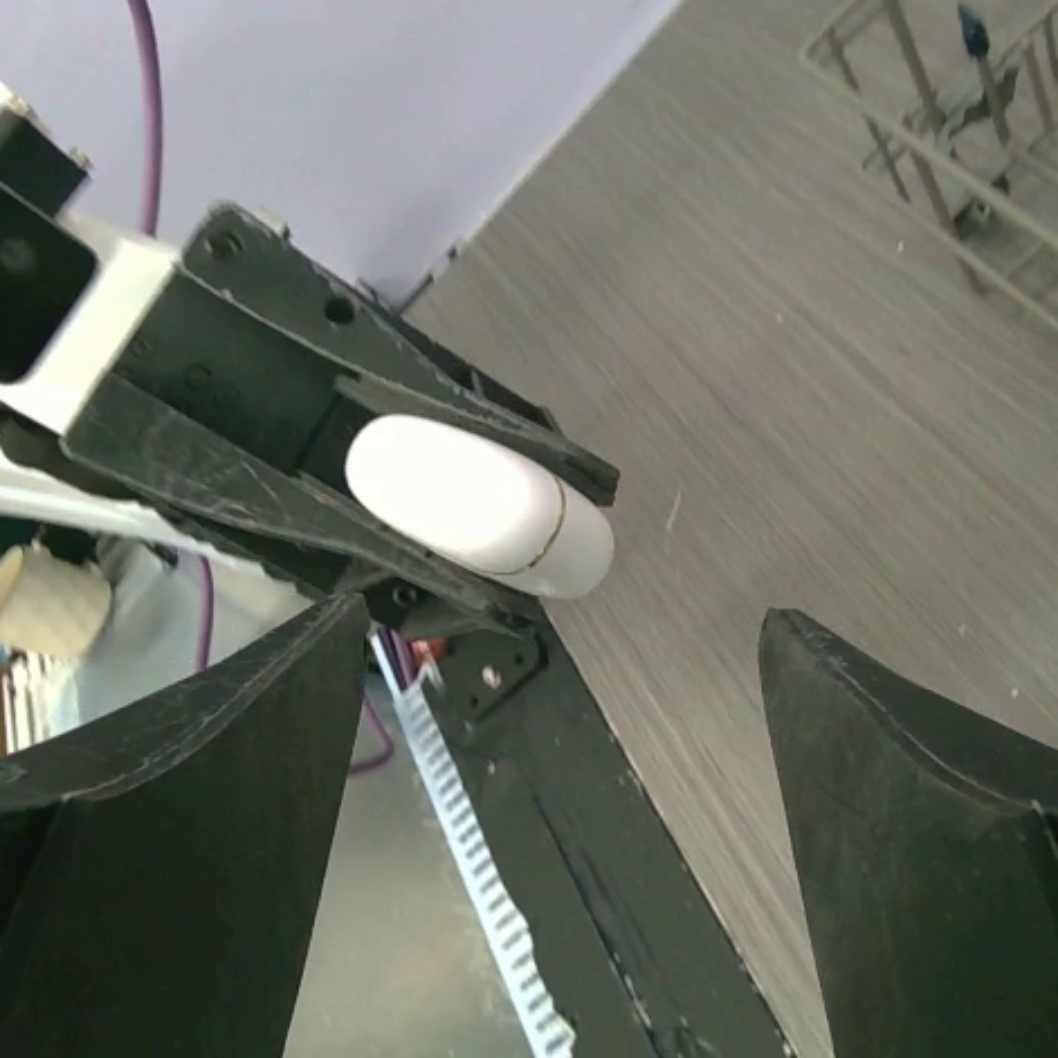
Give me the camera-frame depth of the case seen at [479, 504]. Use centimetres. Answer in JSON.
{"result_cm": 15.6}
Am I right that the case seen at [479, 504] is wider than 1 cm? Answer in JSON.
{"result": true}
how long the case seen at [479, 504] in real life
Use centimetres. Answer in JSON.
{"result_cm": 5.7}
